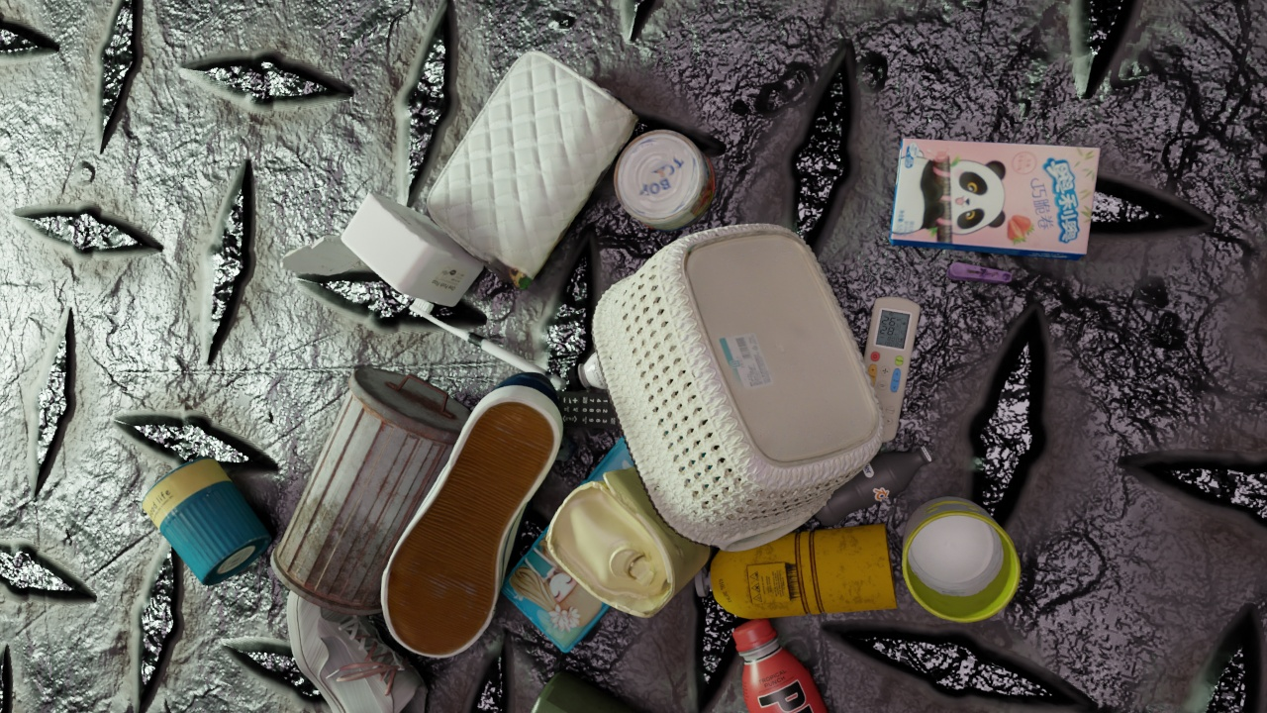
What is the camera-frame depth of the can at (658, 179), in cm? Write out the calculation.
Edges: (613, 179), (715, 180)
True size across the view ≈ 9.3 cm
Size in the image = √((715 - 613)² + (180 - 179)²) = 102 px
Focal length ≈ 910 px
Depth = focal length × true size / size in the image = 910 × 9.3 / 102 = 83.0 cm
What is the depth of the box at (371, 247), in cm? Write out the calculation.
Edges: (287, 254), (465, 294)
True size across the view ≈ 17.4 cm
Size in the image = √((465 - 287)² + (294 - 254)²) = 182 px
Depth = focal length × true size / size in the image = 910 × 17.4 / 182 = 87.0 cm
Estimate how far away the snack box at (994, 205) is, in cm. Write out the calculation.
Edges: (895, 188), (1094, 202)
True size across the view ≈ 16.5 cm
Size in the image = √((1094 - 895)² + (202 - 188)²) = 199 px
Depth = focal length × true size / size in the image = 910 × 16.5 / 199 = 75.5 cm
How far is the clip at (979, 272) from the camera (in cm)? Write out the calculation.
Edges: (947, 270), (1012, 276)
True size across the view ≈ 5.4 cm
Size in the image = √((1012 - 947)² + (276 - 270)²) = 65 px
Depth = focal length × true size / size in the image = 910 × 5.4 / 65 = 75.6 cm
